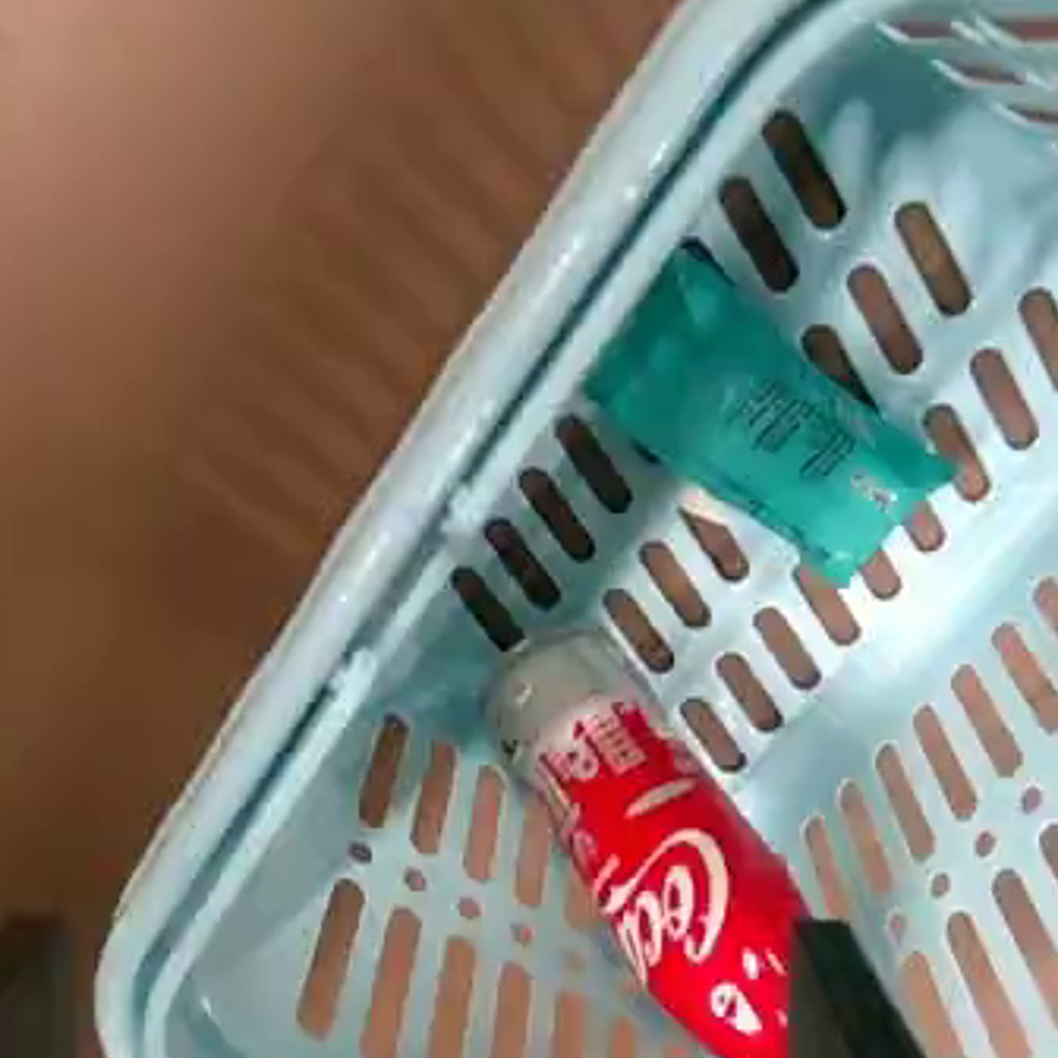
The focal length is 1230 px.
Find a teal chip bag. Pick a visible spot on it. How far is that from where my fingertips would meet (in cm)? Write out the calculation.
Where the fingertips would meet: at (438, 939), depth: about 15.6 cm
Teal chip bag: at (697, 382), depth: about 35.8 cm
Forward = object depth - fingertip depth = 35.8 - 15.6 = 20.2 cm
Right of the fingertips: about 6.5 cm
Down from the fingertips: about -9.8 cm
Total distance = sqrt(forward^2 + right^2 + down^2) = sqrt(20.2^2 + 6.5^2 + (-9.8)^2) = 23.4 cm
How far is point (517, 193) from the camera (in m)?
0.363
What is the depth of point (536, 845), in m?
0.400
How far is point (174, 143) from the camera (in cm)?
36.1
